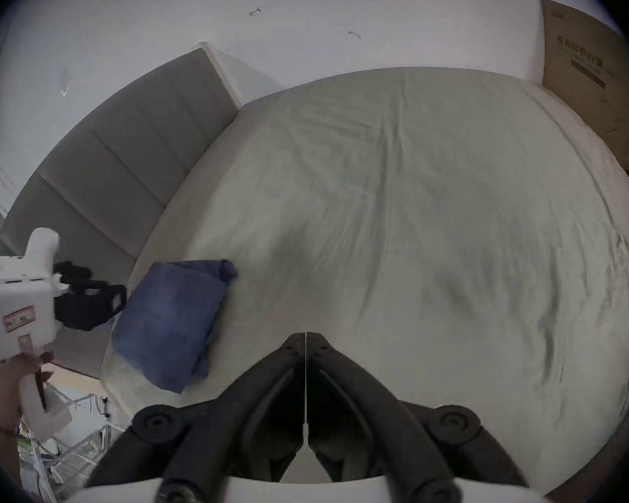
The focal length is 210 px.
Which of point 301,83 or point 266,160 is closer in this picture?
point 266,160

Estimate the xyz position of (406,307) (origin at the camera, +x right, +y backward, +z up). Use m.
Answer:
(0.093, -0.201, -0.056)

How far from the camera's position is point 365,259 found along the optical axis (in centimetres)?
24.1

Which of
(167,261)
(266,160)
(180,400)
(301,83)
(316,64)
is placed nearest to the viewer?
(180,400)

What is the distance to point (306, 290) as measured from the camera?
0.24 metres

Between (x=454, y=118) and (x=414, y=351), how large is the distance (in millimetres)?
458

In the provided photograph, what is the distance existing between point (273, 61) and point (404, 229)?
2.956 feet

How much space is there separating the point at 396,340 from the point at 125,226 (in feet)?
1.93

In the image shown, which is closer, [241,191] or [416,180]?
[416,180]

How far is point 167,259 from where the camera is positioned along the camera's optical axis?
14.32 inches

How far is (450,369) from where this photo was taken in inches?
6.10

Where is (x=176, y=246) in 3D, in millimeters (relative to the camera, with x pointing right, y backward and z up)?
(-281, -376, 9)

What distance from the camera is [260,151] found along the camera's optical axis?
0.46m

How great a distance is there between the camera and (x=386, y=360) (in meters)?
0.18

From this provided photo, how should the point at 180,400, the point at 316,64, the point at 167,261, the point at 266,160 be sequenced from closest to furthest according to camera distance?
the point at 180,400, the point at 167,261, the point at 266,160, the point at 316,64

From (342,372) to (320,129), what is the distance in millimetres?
485

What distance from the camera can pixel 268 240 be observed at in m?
0.30

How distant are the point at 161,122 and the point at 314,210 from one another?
0.57m

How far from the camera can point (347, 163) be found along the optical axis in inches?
13.31

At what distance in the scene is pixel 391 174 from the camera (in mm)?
297

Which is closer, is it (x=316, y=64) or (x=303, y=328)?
(x=303, y=328)

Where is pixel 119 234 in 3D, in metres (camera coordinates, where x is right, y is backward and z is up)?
(-0.461, -0.366, 0.038)

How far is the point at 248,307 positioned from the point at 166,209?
43.5 cm
